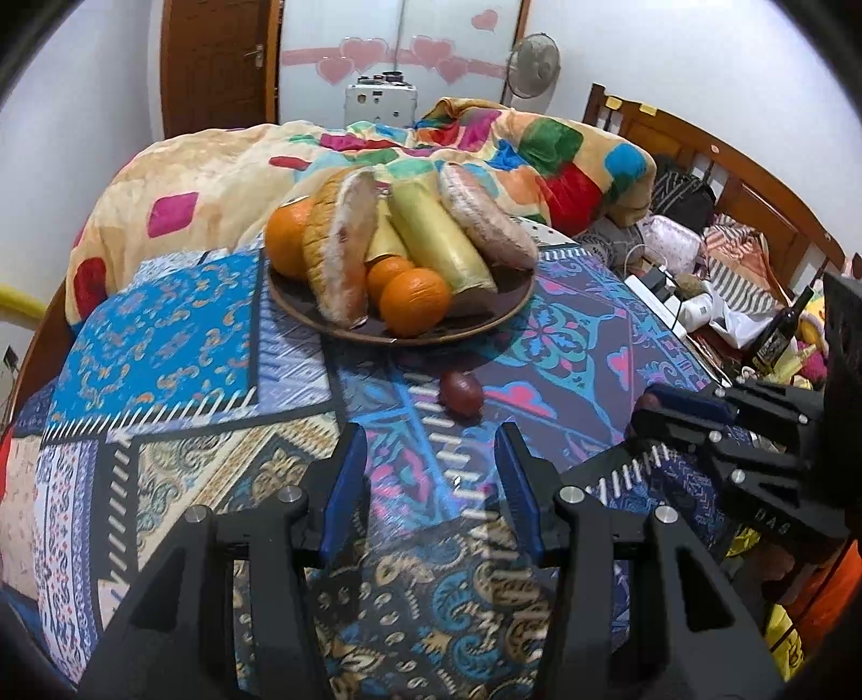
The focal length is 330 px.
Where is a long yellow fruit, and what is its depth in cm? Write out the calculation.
Pixel: (435, 242)
Endpoints: (416, 263), (463, 231)
Span in the image = √((463 − 416)² + (263 − 231)²) = 57 px
Real span ≈ 3.5 cm
Depth = focal length × real span / span in the image = 330 × 3.5 / 57 = 20.3 cm
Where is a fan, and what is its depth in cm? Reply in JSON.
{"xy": [522, 76], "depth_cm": 123.7}
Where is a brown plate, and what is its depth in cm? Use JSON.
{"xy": [294, 297], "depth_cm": 19.6}
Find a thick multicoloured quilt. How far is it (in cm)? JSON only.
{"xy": [204, 190], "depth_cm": 39.5}
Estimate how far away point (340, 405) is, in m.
0.16
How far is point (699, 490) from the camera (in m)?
0.13
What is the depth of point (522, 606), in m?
0.10
